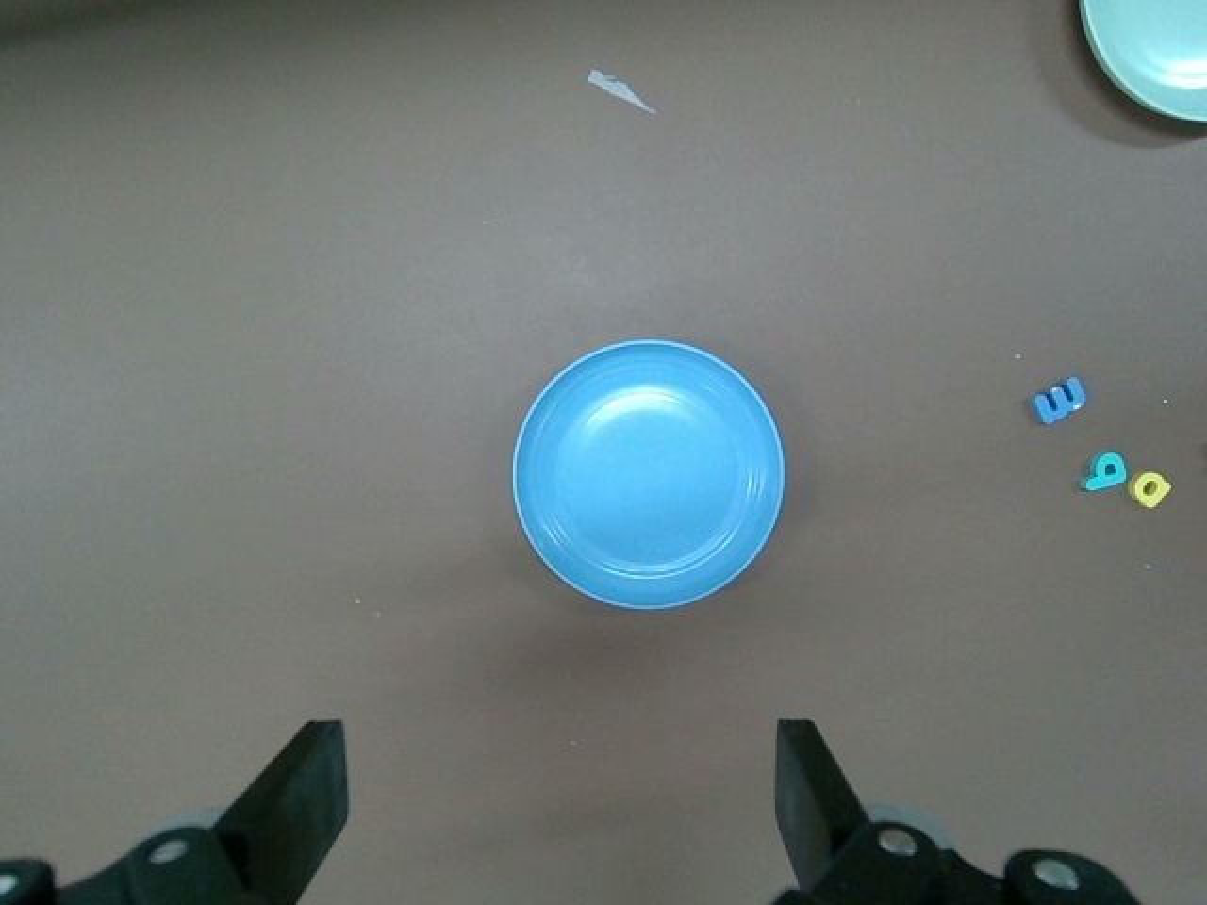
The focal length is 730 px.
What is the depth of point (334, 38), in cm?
52.2
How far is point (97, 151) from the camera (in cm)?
52.8
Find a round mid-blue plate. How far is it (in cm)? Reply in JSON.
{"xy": [647, 476], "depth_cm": 55.2}
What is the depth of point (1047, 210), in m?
0.539
